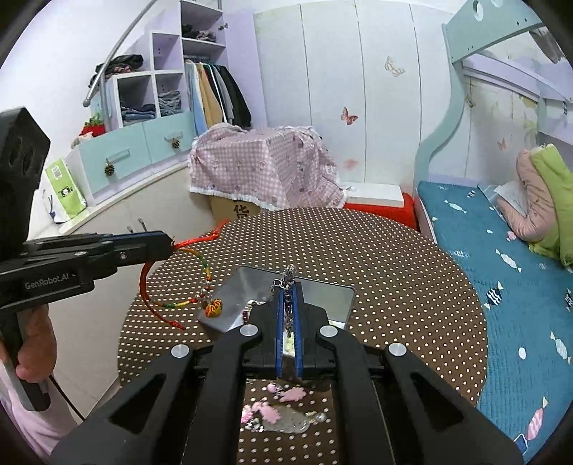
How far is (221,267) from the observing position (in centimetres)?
37.2

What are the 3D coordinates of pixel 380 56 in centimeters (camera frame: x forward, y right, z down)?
(100.3, 62.2, -116.0)

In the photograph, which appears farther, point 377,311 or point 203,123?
point 203,123

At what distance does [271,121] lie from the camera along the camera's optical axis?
1.522 m

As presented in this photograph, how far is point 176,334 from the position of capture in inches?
9.89

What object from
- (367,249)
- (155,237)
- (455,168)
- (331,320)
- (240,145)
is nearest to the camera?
(155,237)

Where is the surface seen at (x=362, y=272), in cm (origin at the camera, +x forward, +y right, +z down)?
(32.2, 11.7, 6.1)

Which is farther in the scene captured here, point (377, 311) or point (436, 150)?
point (436, 150)

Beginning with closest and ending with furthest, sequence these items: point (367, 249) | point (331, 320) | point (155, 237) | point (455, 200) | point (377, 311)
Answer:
point (155, 237) < point (331, 320) < point (377, 311) < point (367, 249) < point (455, 200)

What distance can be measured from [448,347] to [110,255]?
323 millimetres

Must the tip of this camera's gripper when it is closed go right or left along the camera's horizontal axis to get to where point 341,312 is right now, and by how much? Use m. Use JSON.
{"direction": "right", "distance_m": 0.049}

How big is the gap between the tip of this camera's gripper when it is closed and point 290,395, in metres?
0.129

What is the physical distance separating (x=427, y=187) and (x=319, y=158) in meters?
0.754

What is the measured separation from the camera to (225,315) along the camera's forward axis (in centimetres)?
19.9

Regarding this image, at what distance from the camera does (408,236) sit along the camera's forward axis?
38.2 cm

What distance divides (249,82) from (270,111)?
29.2 centimetres

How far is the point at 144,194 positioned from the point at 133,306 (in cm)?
73.8

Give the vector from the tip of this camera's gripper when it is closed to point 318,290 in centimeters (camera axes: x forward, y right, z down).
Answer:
(8.6, 3.2, 2.2)

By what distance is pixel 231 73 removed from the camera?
130.5 centimetres

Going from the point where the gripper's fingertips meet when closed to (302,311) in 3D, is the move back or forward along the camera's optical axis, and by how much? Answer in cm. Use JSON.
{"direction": "back", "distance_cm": 3.7}

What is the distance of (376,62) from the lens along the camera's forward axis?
1.041m

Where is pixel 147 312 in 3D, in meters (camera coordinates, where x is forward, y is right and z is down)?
(0.286, -0.221, 0.127)

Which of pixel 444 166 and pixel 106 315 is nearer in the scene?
pixel 106 315

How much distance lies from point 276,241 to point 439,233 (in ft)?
2.740

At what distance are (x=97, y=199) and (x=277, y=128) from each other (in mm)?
1066

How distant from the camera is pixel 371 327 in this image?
0.236m

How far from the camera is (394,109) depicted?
1.180 meters
